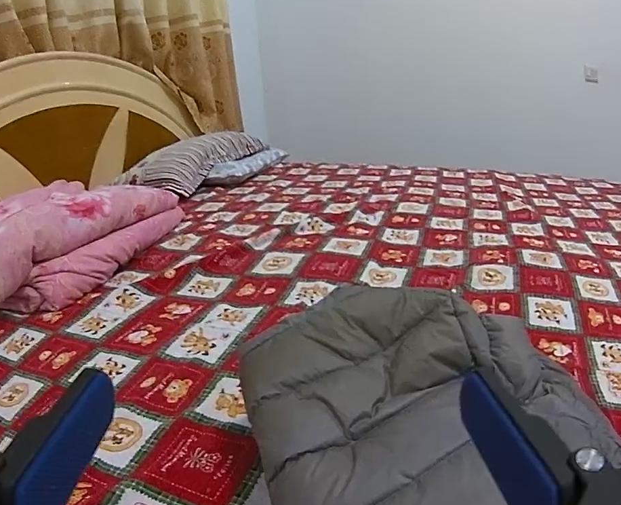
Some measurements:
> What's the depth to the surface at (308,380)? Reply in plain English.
The camera sees the surface at (308,380) at a depth of 12 inches.
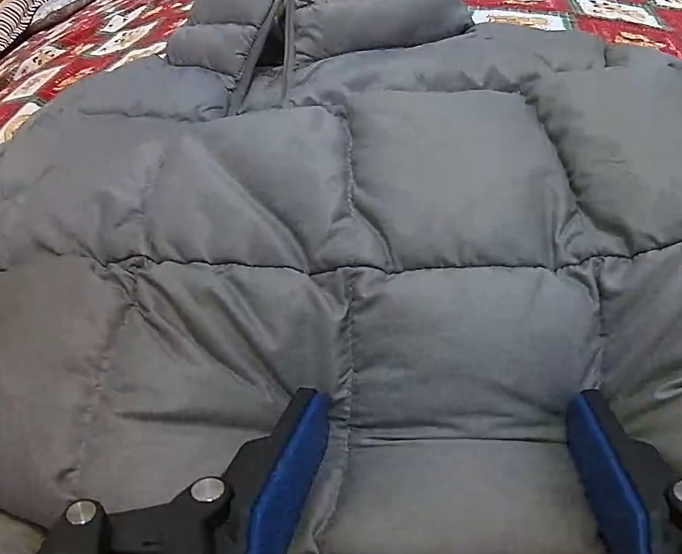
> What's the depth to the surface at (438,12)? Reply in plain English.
The camera sees the surface at (438,12) at a depth of 9 inches.
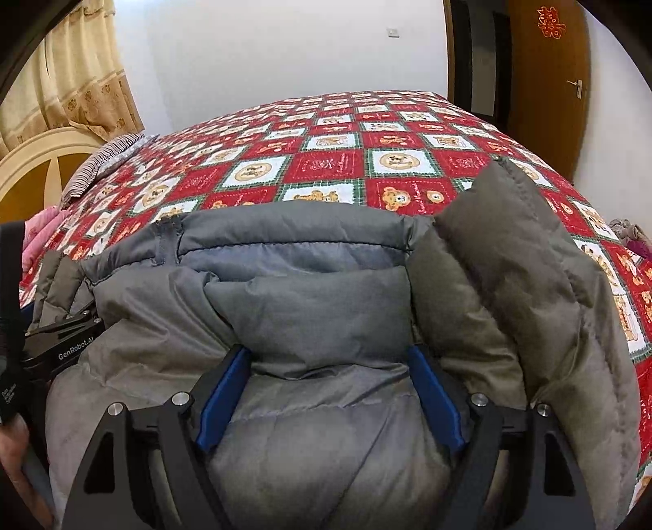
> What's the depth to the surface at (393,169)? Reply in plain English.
The camera sees the surface at (393,169) at a depth of 11 inches.
